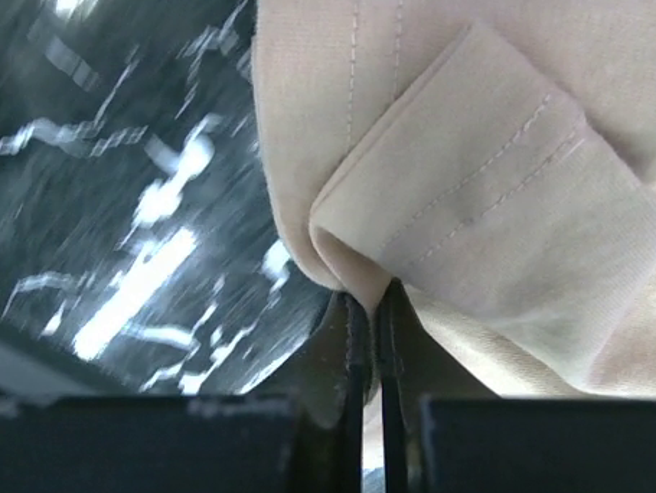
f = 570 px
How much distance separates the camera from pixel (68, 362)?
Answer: 18.0 cm
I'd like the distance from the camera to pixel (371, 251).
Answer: 11.3 cm
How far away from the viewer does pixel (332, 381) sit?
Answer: 8.3 cm
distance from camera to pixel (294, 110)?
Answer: 10.3 cm
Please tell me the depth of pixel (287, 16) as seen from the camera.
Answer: 9.6 cm
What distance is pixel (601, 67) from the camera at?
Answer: 9.3 cm
